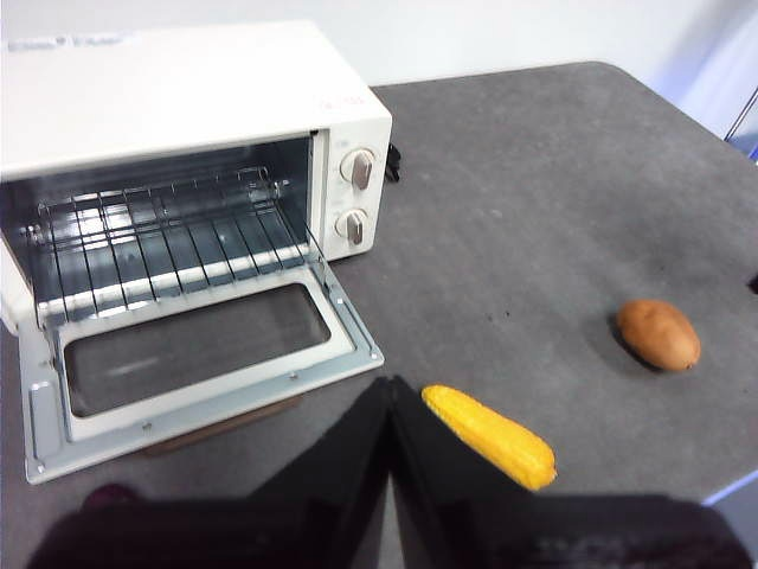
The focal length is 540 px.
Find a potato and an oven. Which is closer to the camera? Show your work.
Potato: pixel (659, 334), depth ≈ 57.1 cm
Oven: pixel (178, 84), depth ≈ 47.1 cm
Compare the depths: 47.1 < 57.1
Closer to the camera: oven
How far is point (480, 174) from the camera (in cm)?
80.2
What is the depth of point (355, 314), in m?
0.55
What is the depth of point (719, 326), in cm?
65.6
